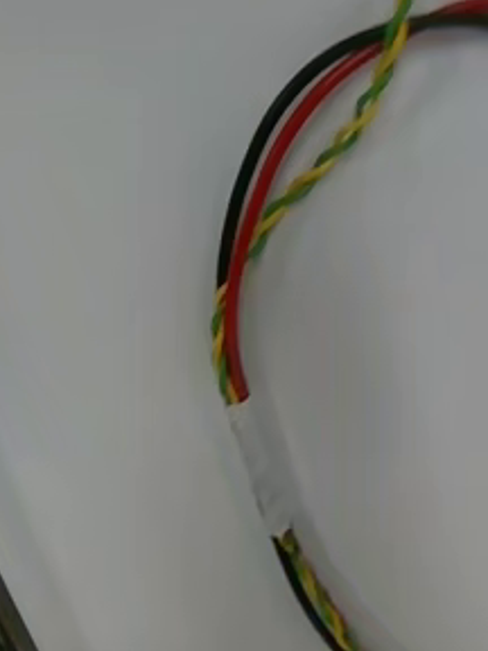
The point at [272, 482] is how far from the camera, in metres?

0.146 m

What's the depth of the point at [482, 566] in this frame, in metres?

0.144 m

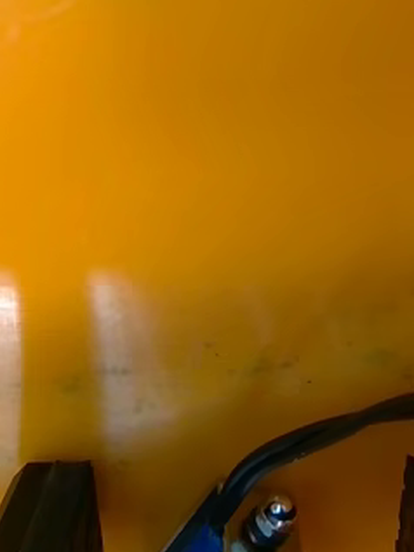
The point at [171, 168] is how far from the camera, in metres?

0.084 m

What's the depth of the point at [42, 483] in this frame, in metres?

0.108 m

